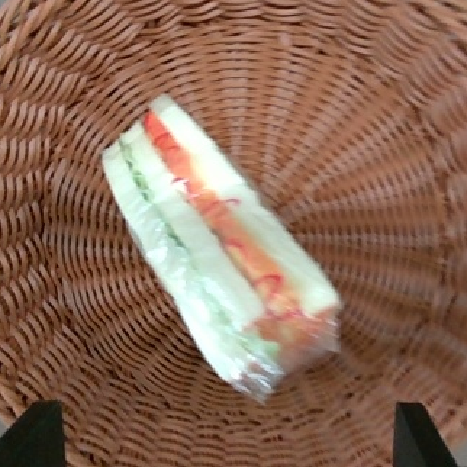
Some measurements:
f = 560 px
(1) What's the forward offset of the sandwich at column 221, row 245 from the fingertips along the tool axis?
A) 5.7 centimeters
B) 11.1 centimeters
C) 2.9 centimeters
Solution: A) 5.7 centimeters
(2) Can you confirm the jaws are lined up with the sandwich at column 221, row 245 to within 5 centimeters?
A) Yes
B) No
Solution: A) Yes
